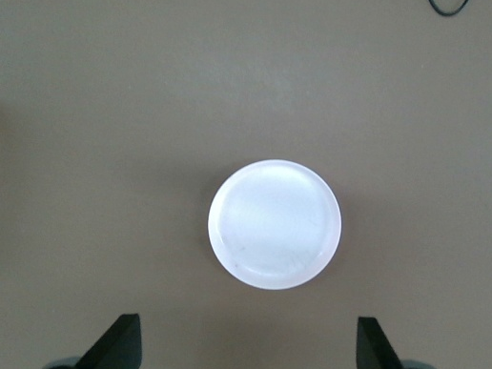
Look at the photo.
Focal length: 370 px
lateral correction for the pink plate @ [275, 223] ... Right: 1.1 cm.
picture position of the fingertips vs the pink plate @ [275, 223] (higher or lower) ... Lower.
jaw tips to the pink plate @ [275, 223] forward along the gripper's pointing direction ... 36.3 cm.
